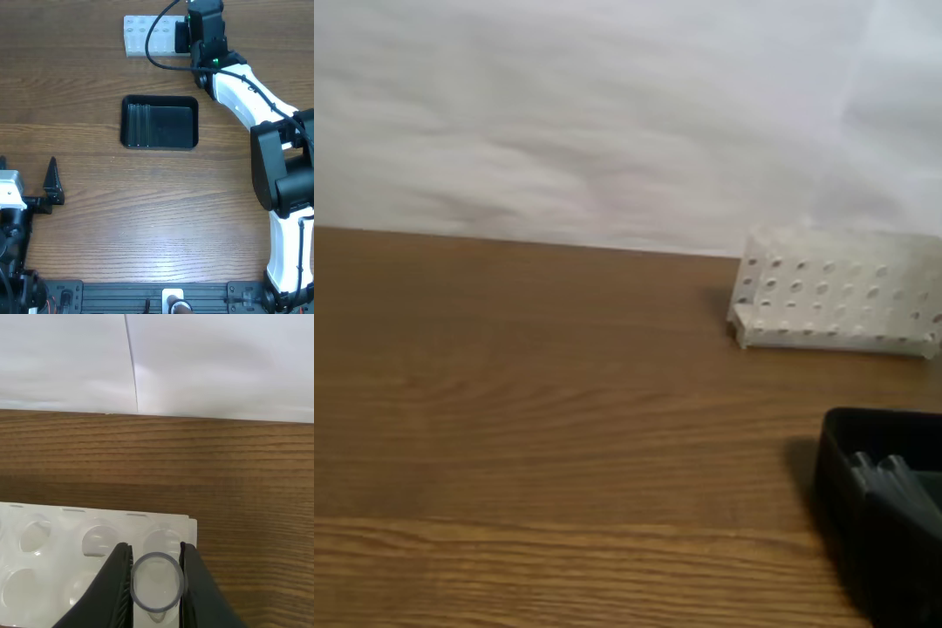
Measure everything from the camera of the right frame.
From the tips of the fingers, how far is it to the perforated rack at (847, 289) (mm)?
My estimate: 430 millimetres.
